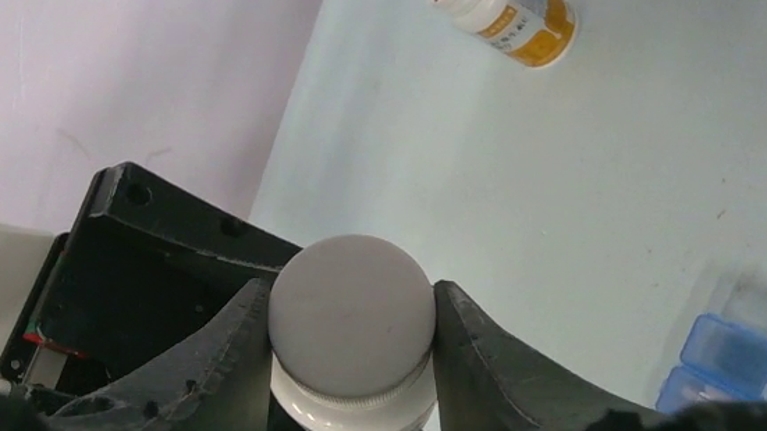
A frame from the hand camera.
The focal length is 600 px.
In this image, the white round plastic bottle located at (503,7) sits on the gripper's right.
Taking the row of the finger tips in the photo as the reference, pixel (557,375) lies below it.
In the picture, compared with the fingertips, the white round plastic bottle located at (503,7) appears higher.
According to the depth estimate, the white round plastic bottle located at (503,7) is 14.4 in from the camera.
